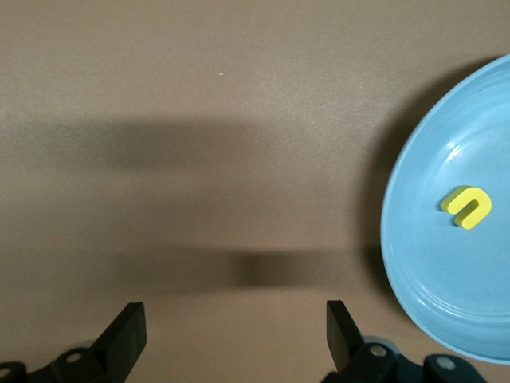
How wide is the yellow letter at x=467, y=206, for grasping purposes, in cm? A rough figure will do.
Answer:
2cm
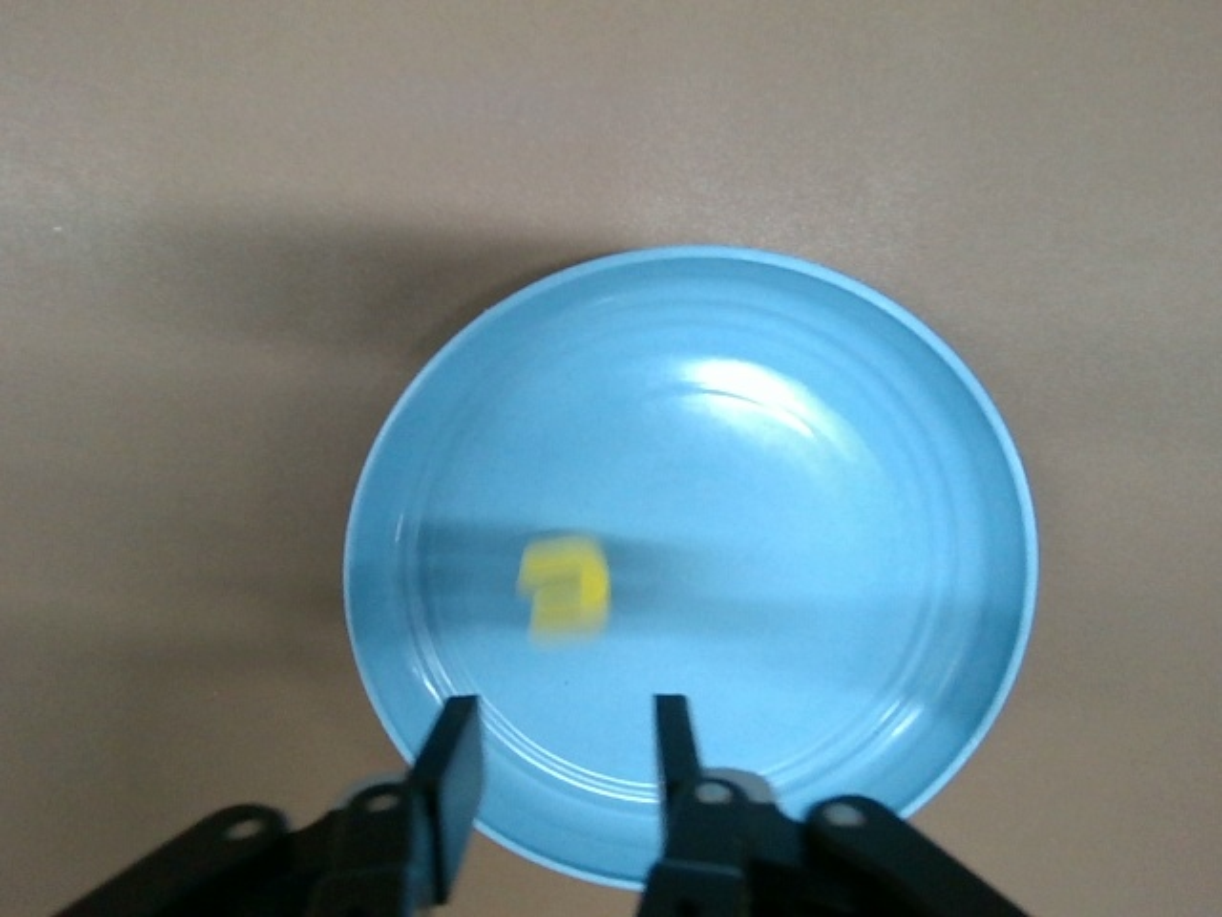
How wide is the blurred yellow letter at x=568, y=587, for grasping purposes, in cm? A rough figure will do.
Answer:
3cm
